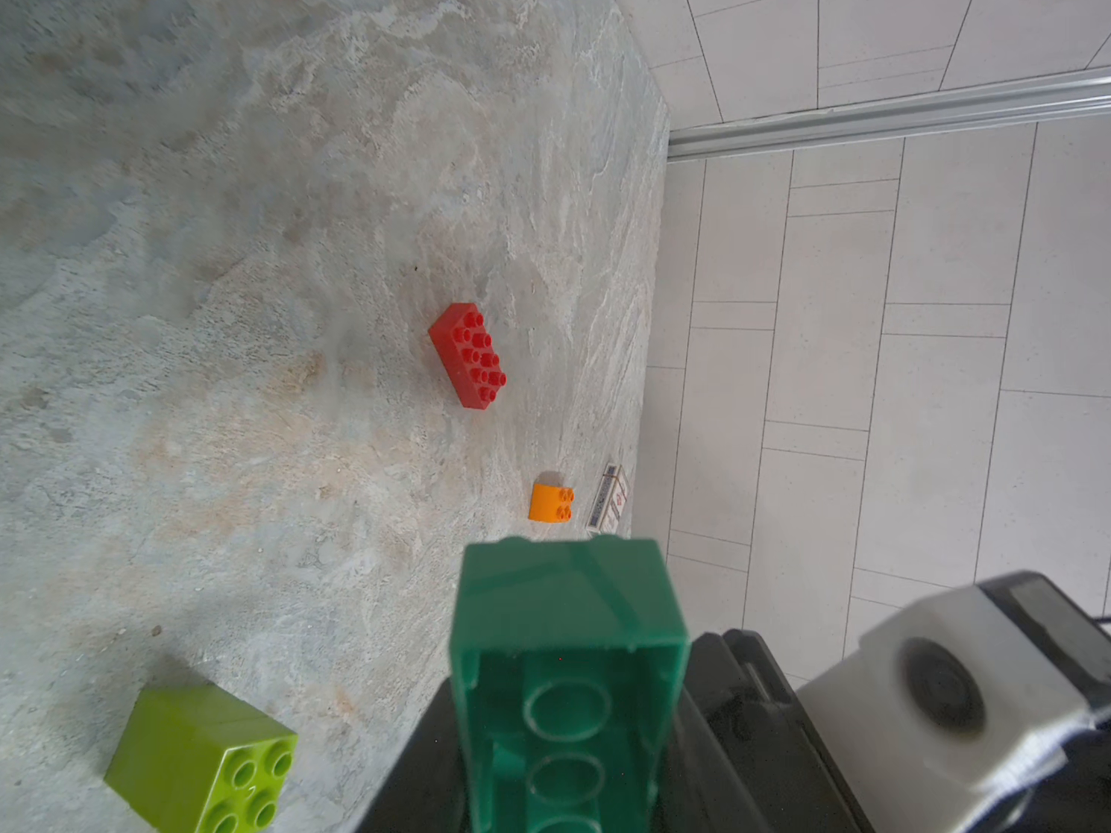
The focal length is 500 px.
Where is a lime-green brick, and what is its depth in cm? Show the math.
Location: (203, 756)
Opposite edges: (123, 734), (278, 798)
Size in pixels = √((278 - 123)² + (798 - 734)²) = 168 px
True size ≈ 6.3 cm
Distance from the camera = focal length · true size / size in pixels = 500 · 6.3 / 168 = 18.8 cm
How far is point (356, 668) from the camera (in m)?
0.29
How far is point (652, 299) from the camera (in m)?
0.69
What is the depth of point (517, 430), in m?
0.42
